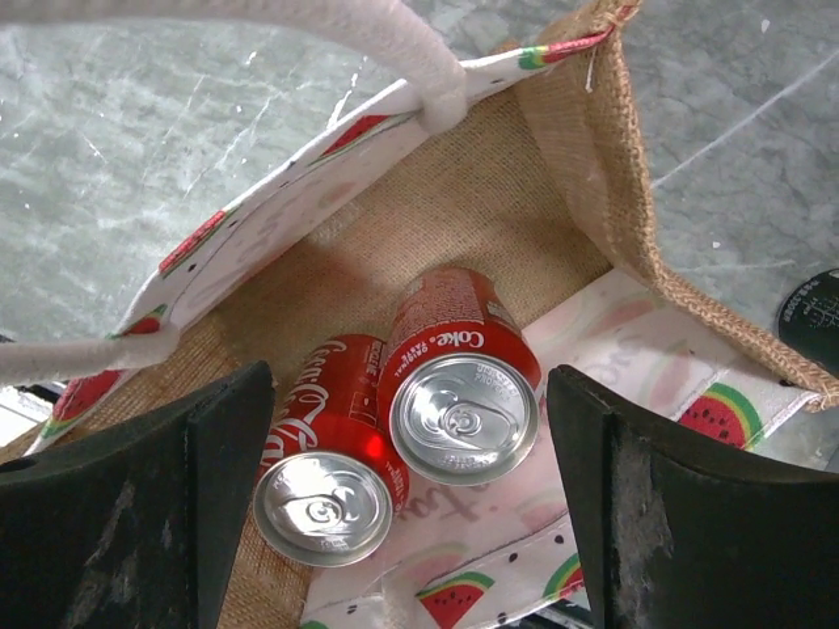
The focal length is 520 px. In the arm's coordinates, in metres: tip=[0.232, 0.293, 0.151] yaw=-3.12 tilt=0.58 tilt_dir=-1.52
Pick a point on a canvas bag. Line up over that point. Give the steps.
Canvas bag: pixel (531, 195)
Where the gripper would land: (424, 312)
Gap right in the picture ≈ 0.053 m
Gap up in the picture ≈ 0.038 m
Picture right, in the arm's axes = (cos(yaw), sin(yaw)) = (cos(-3.12), sin(-3.12)) = (-1.000, -0.022)
Picture up, in the arm's axes = (-sin(yaw), cos(yaw)) = (0.022, -1.000)
Move = gap right · picture right + gap up · picture up = 0.053 · (-1.000, -0.022) + 0.038 · (0.022, -1.000) = (-0.052, -0.039) m
New position = tip + move = (0.232, 0.293) + (-0.052, -0.039) = (0.180, 0.254) m
Distance to move = √((-0.052)² + (-0.039)²) = 0.065 m
Lined up already (within 0.02 m)? 0.065 ≥ 0.02, so no
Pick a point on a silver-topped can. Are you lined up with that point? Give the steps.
Silver-topped can: pixel (321, 505)
Where the gripper would land: (424, 312)
Gap right in the picture ≈ -0.037 m
Gap up in the picture ≈ -0.066 m
Picture right, in the arm's axes = (cos(yaw), sin(yaw)) = (cos(-3.12), sin(-3.12)) = (-1.000, -0.022)
Picture up, in the arm's axes = (-sin(yaw), cos(yaw)) = (0.022, -1.000)
Move = gap right · picture right + gap up · picture up = -0.037 · (-1.000, -0.022) + (-0.066) · (0.022, -1.000) = (0.036, 0.067) m
New position = tip + move = (0.232, 0.293) + (0.036, 0.067) = (0.268, 0.360) m
Distance to move = √(0.036² + 0.067²) = 0.076 m
Lined up (within 0.02 m)? 0.076 ≥ 0.02, so no
